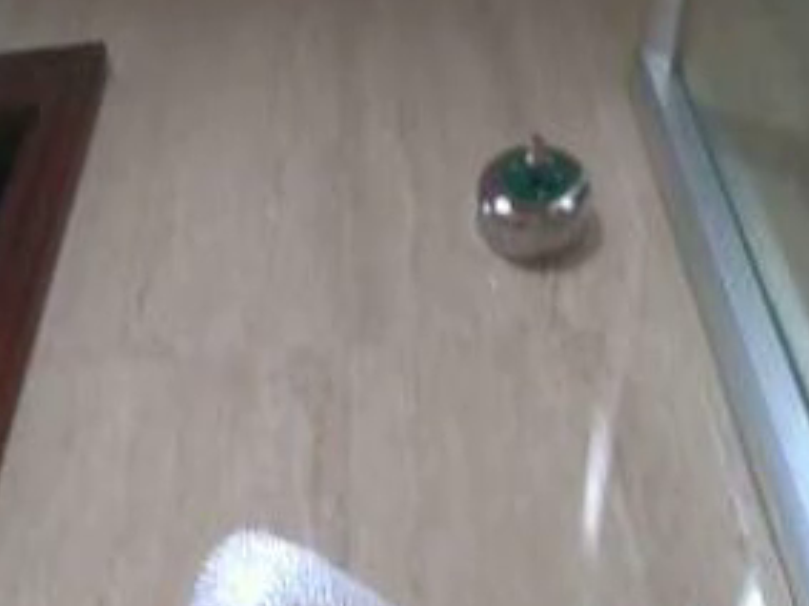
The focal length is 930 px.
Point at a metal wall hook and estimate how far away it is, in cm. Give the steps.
Pixel: (533, 204)
Edge pixels: (478, 225), (586, 179)
Size in pixels = sqrt((586 - 478)**2 + (225 - 179)**2) = 117 px
True size ~ 8.8 cm
Distance = focal length * true size / size in pixels = 930 * 8.8 / 117 = 69.9 cm
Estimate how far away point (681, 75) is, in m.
0.76
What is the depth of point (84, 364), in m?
0.71
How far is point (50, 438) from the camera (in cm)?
67.1
